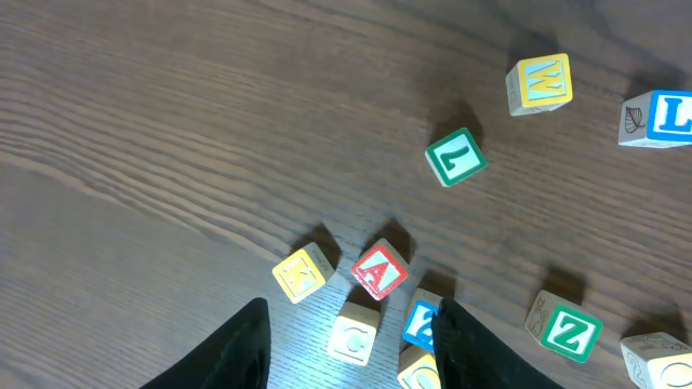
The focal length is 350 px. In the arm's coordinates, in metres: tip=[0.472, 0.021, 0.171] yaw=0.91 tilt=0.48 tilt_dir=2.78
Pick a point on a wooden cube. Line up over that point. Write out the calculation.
Wooden cube: at (304, 271)
Where the gripper would land: (379, 245)
Offset right in the image ≈ -0.052 m
Offset up in the image ≈ -0.021 m
Image right, in the arm's axes = (cos(yaw), sin(yaw)) = (cos(0.91), sin(0.91)) = (0.614, 0.790)
Image up, in the arm's axes = (-sin(yaw), cos(yaw)) = (-0.790, 0.614)
Move = offset right × image right + offset up × image up = -0.052 × (0.614, 0.790) + (-0.021) × (-0.790, 0.614) = (-0.015, -0.054) m
Goal = tip + move = (0.472, 0.021) + (-0.015, -0.054) = (0.457, -0.033) m
Distance to move = √((-0.015)² + (-0.054)²) = 0.056 m
Already lined up (within 0.02 m)? 0.056 ≥ 0.02, so no
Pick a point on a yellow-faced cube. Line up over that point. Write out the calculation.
Yellow-faced cube: at (354, 331)
Where the gripper would land: (379, 245)
Offset right in the image ≈ -0.017 m
Offset up in the image ≈ -0.060 m
Image right, in the arm's axes = (cos(yaw), sin(yaw)) = (cos(0.91), sin(0.91)) = (0.614, 0.790)
Image up, in the arm's axes = (-sin(yaw), cos(yaw)) = (-0.790, 0.614)
Move = offset right × image right + offset up × image up = -0.017 × (0.614, 0.790) + (-0.060) × (-0.790, 0.614) = (0.037, -0.050) m
Goal = tip + move = (0.472, 0.021) + (0.037, -0.050) = (0.509, -0.029) m
Distance to move = √(0.037² + (-0.050)²) = 0.062 m
Already lined up (within 0.02 m)? 0.062 ≥ 0.02, so no
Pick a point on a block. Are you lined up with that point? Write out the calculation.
Block: at (563, 325)
Where the gripper would land: (379, 245)
Offset right in the image ≈ 0.117 m
Offset up in the image ≈ -0.047 m
Image right, in the arm's axes = (cos(yaw), sin(yaw)) = (cos(0.91), sin(0.91)) = (0.614, 0.790)
Image up, in the arm's axes = (-sin(yaw), cos(yaw)) = (-0.790, 0.614)
Move = offset right × image right + offset up × image up = 0.117 × (0.614, 0.790) + (-0.047) × (-0.790, 0.614) = (0.109, 0.064) m
Goal = tip + move = (0.472, 0.021) + (0.109, 0.064) = (0.581, 0.085) m
Distance to move = √(0.109² + 0.064²) = 0.126 m
Lined up (within 0.02 m)? 0.126 ≥ 0.02, so no
